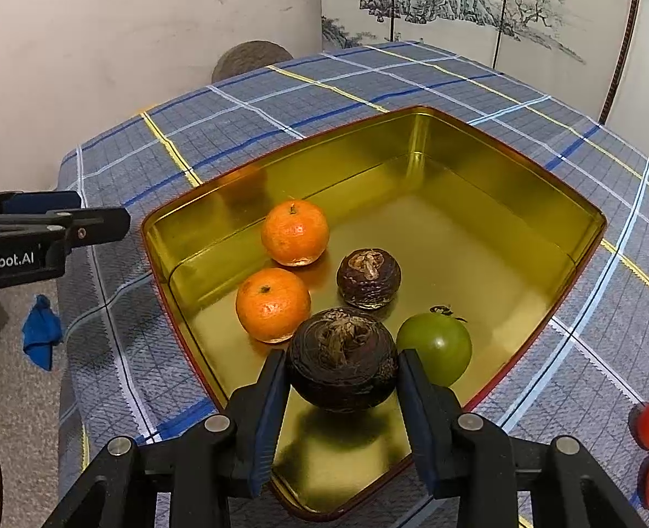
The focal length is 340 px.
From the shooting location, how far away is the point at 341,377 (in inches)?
3.86

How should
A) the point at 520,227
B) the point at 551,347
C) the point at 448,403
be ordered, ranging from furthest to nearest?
the point at 520,227
the point at 551,347
the point at 448,403

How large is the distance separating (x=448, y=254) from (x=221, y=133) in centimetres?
26.4

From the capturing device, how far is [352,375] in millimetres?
98

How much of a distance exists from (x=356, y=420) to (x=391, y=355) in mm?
57

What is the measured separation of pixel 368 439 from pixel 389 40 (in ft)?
4.999

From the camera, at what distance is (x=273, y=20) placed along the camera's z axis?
1.361m

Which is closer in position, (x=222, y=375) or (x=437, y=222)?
(x=222, y=375)

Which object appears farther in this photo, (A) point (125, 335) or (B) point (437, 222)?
(B) point (437, 222)

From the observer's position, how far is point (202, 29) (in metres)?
1.212

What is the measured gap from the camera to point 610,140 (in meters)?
0.342

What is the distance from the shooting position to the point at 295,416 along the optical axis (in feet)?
0.481

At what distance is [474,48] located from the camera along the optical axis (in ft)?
3.053

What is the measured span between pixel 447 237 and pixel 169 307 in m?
0.175

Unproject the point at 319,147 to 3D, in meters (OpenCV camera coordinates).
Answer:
(-0.004, -0.080, 0.221)

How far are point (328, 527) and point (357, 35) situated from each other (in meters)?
1.716

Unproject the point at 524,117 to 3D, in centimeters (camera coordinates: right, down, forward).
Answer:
(26.2, -19.7, 35.8)

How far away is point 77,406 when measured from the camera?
147 millimetres

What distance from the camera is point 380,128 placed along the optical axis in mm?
241

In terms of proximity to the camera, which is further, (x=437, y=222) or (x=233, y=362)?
(x=437, y=222)

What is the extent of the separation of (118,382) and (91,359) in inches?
1.17

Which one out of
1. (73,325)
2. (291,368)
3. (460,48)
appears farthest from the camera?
(460,48)

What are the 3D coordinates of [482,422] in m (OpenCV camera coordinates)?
(0.039, 0.039, 0.070)
